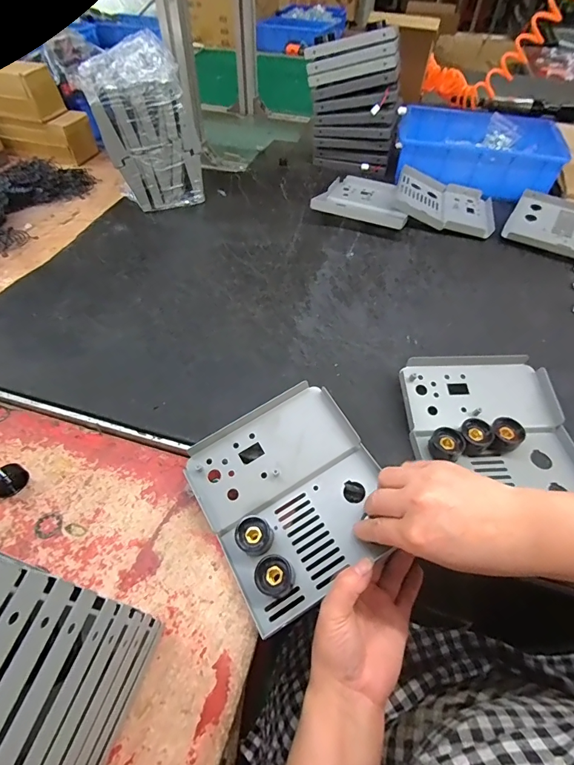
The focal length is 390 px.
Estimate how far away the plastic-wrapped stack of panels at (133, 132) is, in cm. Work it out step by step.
Endpoints: (126, 37), (195, 205)
Actual span ~ 31.0 cm
Apparent span = sqrt((195 - 126)**2 + (205 - 37)**2) = 182 px
Depth = focal length * actual span / apparent span = 390 * 31.0 / 182 = 66.4 cm
